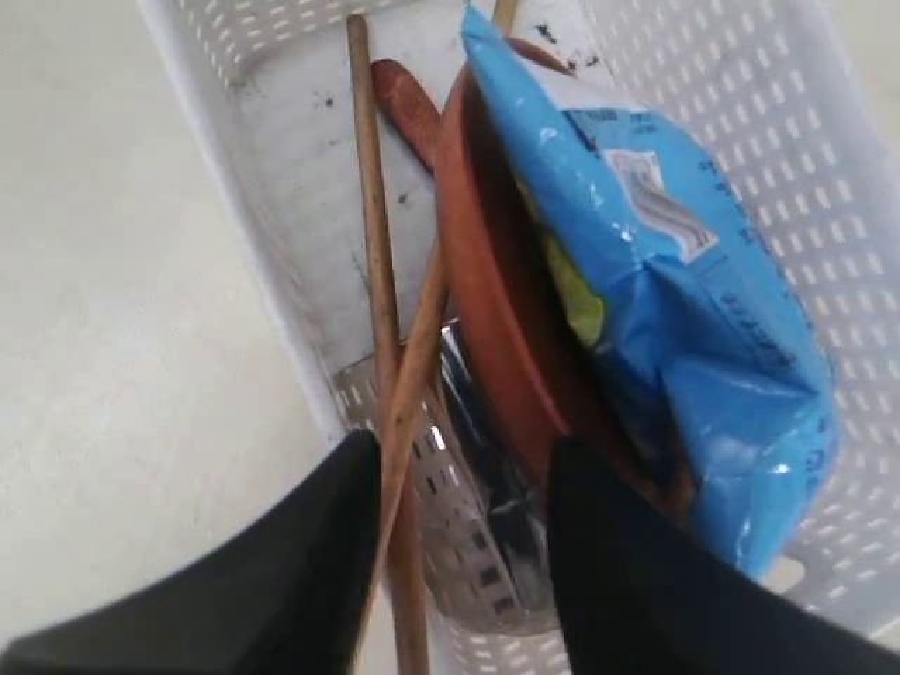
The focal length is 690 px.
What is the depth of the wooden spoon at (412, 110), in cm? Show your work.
Real span ≈ 1.6 cm
Edge pixels: (391, 126), (429, 98)
Span in pixels = √((429 − 391)² + (126 − 98)²) = 47 px
Depth = focal length × real span / span in pixels = 690 × 1.6 / 47 = 23.5 cm
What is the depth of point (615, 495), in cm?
9.4
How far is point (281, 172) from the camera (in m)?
0.226
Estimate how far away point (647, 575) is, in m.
0.075
